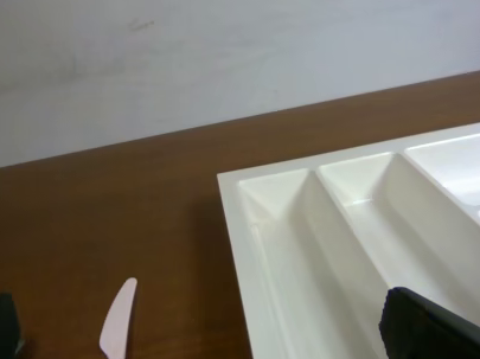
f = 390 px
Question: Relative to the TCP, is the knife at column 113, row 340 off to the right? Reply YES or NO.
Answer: NO

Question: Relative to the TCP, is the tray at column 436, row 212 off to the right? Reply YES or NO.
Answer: YES

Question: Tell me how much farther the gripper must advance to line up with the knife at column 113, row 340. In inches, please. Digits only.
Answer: 5.5

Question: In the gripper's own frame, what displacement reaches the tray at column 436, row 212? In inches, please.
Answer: right: 7.5 / down: 3.7 / forward: 7.7

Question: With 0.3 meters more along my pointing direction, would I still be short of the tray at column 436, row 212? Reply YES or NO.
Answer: NO

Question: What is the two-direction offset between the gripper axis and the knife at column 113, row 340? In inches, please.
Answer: left: 2.7 / down: 6.9

